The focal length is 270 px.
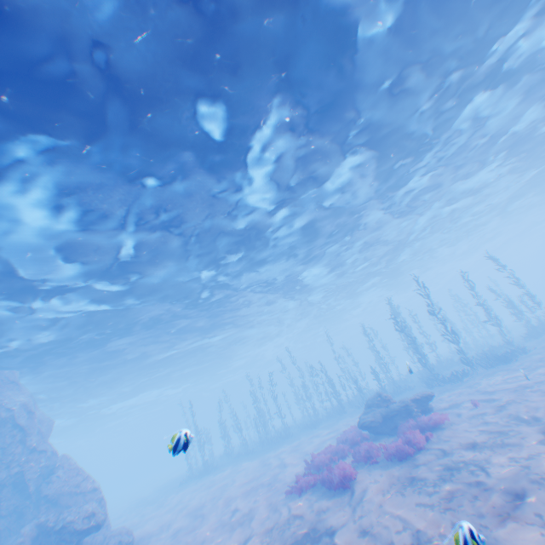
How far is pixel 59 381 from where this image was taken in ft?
83.2

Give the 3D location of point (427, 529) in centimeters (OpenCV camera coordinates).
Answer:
(344, 572, 607)

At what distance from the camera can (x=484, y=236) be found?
41469 mm

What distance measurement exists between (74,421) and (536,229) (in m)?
89.3

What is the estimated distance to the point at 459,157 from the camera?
60.2ft

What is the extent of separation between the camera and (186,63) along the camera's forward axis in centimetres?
781

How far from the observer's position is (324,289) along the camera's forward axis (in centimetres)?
3275

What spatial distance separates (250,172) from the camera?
1230cm

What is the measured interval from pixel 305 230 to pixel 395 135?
24.5 feet

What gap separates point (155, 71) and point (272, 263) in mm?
14739

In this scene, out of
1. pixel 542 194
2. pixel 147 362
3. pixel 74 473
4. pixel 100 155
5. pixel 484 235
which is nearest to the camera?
pixel 100 155

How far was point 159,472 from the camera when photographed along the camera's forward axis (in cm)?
6300

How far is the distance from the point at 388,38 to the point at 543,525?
13.5 meters

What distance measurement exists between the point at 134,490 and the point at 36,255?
5090cm

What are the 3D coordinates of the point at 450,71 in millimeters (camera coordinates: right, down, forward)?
(7635, -8661, 11719)

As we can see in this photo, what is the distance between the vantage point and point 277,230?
683 inches

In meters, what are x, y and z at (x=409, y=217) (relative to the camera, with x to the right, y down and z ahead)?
(11.95, -4.80, 23.83)

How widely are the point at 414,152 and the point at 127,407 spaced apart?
5694 cm

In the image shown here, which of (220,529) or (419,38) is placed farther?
(220,529)

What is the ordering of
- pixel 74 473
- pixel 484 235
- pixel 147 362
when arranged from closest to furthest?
pixel 74 473 → pixel 147 362 → pixel 484 235

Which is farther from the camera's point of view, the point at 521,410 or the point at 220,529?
the point at 220,529

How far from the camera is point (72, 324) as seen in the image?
57.6 ft
